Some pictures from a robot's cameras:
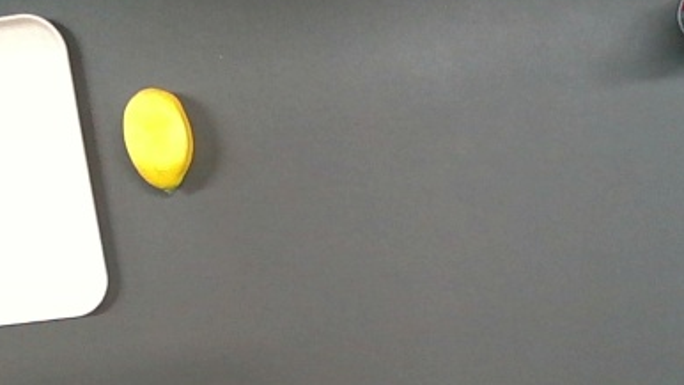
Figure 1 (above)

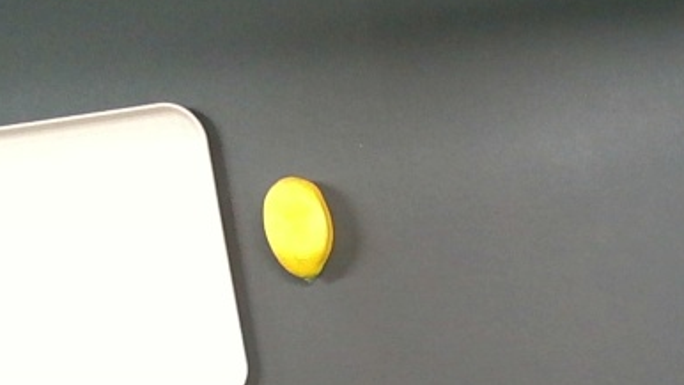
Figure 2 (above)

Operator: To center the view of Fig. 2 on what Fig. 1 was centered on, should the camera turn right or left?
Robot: Right
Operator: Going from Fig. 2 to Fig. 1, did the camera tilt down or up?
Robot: Down
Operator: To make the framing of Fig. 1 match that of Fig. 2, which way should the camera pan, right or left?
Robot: Left
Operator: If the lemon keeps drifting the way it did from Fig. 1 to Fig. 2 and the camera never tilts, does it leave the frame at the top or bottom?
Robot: Bottom
